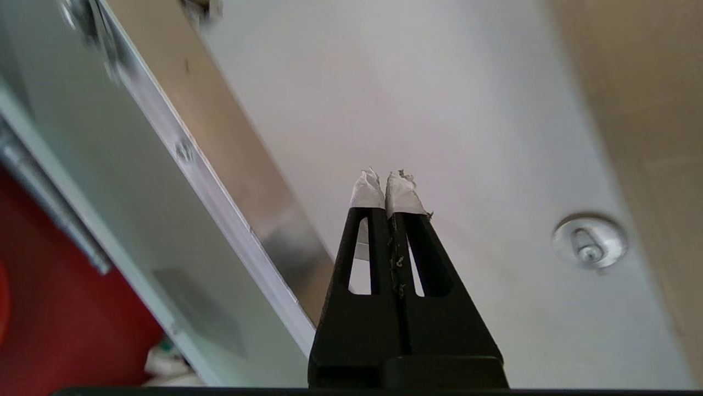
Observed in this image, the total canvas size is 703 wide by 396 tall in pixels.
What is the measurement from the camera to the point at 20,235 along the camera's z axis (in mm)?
599

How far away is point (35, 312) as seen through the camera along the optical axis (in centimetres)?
60.3

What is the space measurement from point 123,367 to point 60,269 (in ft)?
0.72

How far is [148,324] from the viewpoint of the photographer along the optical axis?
2.370 feet

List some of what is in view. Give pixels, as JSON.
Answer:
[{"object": "round silver fitting", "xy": [589, 240]}]

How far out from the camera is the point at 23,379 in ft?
1.91

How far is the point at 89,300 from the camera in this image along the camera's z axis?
662 millimetres

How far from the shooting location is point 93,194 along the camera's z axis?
538 millimetres

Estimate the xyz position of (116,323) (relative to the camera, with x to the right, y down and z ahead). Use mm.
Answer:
(-461, 237, 686)

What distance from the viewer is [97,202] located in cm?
54.0

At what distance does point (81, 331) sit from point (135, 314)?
0.292 ft

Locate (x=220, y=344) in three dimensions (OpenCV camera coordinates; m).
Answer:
(-0.221, 0.237, 0.588)

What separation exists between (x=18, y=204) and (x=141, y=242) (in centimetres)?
26.9

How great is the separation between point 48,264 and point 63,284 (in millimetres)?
44

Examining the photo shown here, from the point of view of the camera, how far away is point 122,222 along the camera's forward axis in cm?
53.6
